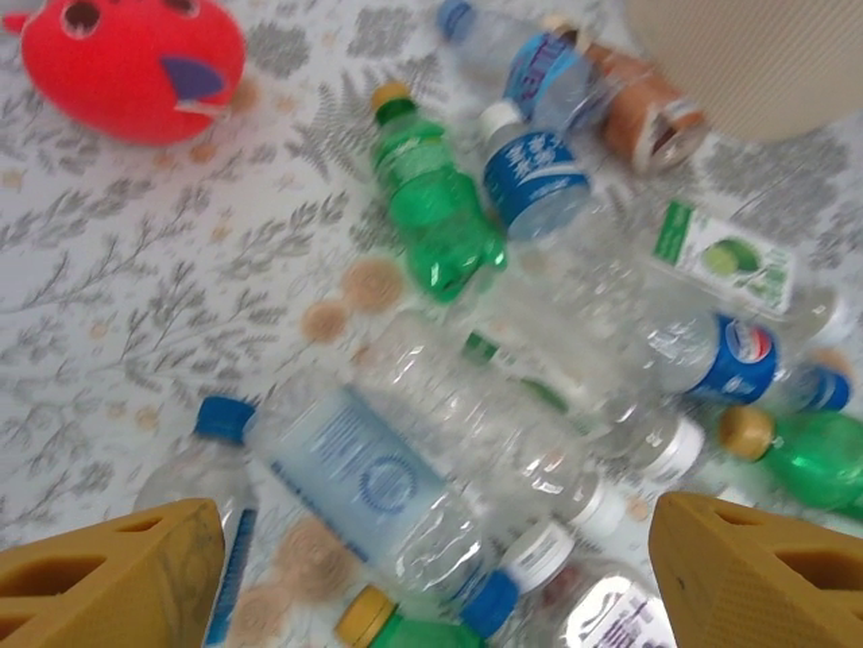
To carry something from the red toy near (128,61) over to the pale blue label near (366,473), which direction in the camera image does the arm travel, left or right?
Right
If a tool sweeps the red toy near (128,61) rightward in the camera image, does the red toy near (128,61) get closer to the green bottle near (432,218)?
Yes
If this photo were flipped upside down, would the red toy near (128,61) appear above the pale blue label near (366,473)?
No
